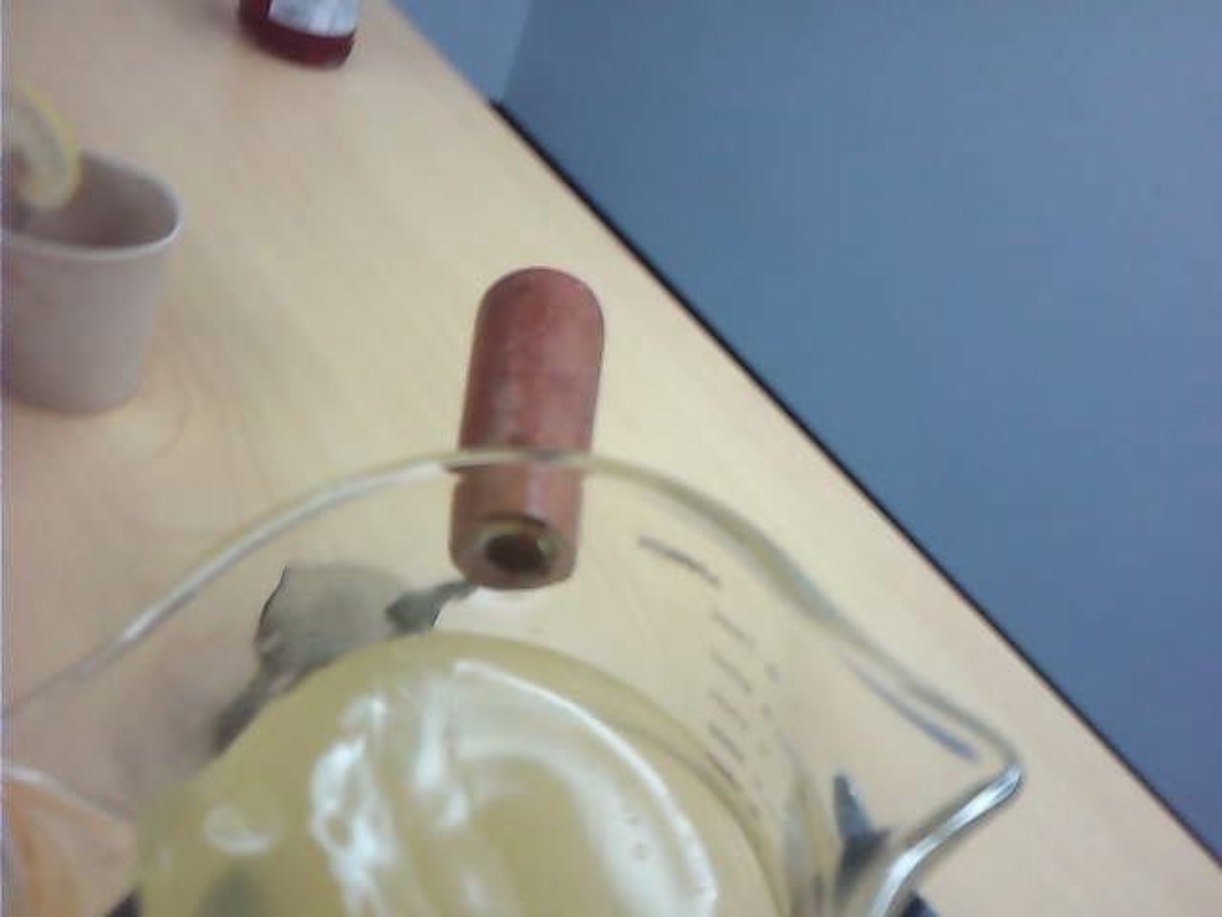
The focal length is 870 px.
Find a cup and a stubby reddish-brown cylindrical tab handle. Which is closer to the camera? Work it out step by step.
Cup: pixel (86, 258), depth ≈ 32.1 cm
Stubby reddish-brown cylindrical tab handle: pixel (537, 352), depth ≈ 10.8 cm
Compare the depths: 10.8 < 32.1
Answer: stubby reddish-brown cylindrical tab handle
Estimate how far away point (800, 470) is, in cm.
57.8
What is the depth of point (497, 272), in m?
0.60
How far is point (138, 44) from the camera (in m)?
0.62
